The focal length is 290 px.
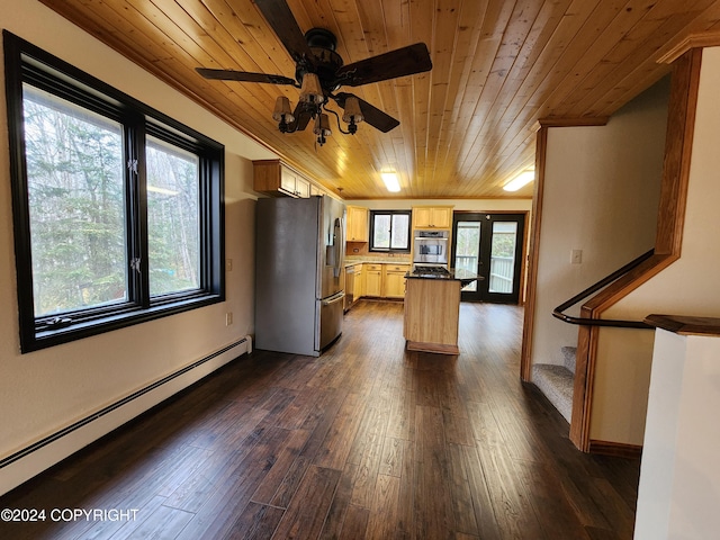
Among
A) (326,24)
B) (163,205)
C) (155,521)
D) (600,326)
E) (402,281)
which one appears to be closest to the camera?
(155,521)

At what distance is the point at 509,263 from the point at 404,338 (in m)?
4.15

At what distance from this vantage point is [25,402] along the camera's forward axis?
1469 mm

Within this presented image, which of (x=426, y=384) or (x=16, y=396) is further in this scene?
(x=426, y=384)

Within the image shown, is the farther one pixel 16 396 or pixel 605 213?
pixel 605 213

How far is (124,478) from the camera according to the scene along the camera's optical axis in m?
1.53

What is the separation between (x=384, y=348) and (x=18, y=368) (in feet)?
9.91

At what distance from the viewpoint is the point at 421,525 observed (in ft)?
4.32

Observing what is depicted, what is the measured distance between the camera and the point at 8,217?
54.8 inches

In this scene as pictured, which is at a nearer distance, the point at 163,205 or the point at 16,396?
the point at 16,396

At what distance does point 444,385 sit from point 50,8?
3.56 m

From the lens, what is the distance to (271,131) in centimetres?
315

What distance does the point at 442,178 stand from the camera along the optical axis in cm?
498

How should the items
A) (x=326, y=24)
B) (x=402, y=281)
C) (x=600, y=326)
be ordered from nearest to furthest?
1. (x=326, y=24)
2. (x=600, y=326)
3. (x=402, y=281)

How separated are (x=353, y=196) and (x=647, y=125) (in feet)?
17.2

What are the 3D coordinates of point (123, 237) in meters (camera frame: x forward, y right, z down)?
(2.06, -1.66, -0.22)

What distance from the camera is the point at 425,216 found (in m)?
6.55

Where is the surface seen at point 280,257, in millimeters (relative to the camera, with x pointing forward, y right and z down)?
(3324, -895, -146)

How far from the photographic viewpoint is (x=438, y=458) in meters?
1.76

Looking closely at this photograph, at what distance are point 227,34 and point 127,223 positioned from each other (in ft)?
4.59

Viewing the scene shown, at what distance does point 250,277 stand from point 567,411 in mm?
3184

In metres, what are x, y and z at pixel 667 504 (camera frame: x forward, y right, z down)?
(1.05, 1.10, 0.84)

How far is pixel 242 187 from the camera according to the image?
10.4ft
